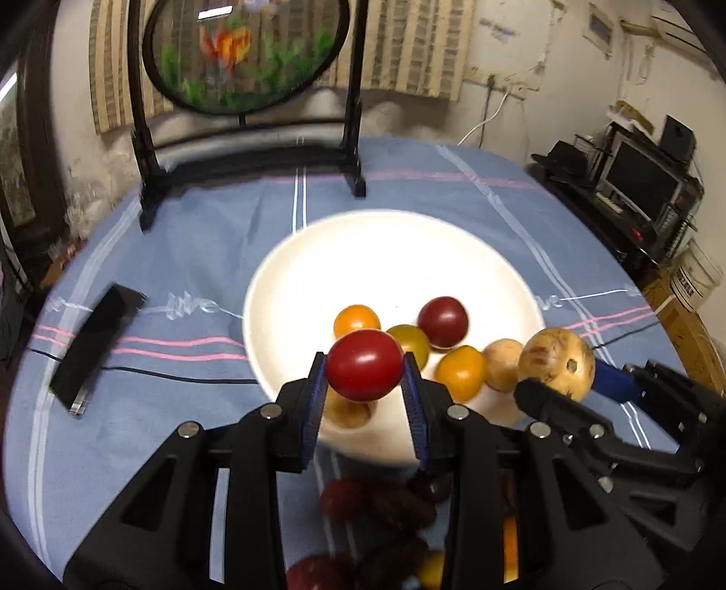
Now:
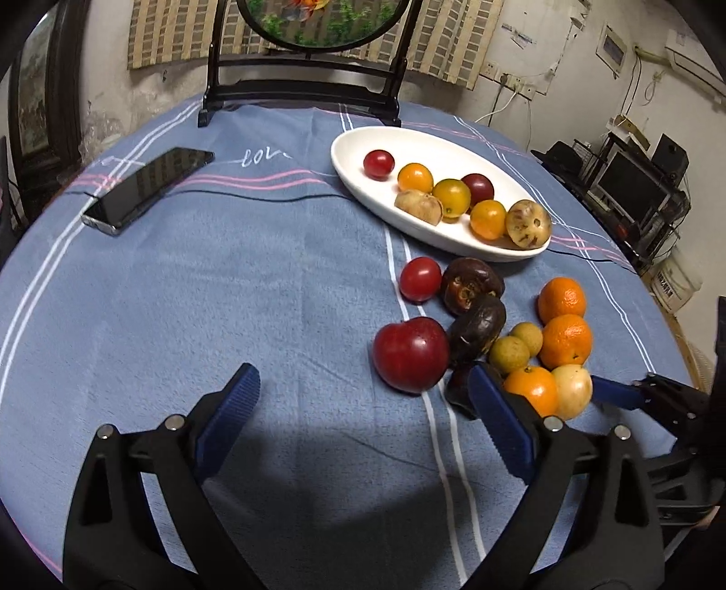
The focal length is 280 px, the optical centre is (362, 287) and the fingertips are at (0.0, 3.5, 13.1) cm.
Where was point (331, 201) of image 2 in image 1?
[248, 389]
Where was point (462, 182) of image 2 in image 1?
[418, 329]
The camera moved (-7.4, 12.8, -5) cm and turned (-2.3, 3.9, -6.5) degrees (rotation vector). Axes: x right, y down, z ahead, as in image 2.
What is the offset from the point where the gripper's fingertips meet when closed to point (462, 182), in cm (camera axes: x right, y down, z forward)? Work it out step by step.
Match in image 1: (418, 329)
Lens distortion: too large to triangulate
Estimated depth ~ 24.1 cm
Right of the camera ~ 9.5 cm
Down from the camera ~ -10.0 cm
From the fingertips = (right, down, depth) - fingertips = (9.5, -10.0, 24.1) - (0.0, 3.5, 13.1) = (9.5, -13.5, 11.0) cm
Between the fingers? no
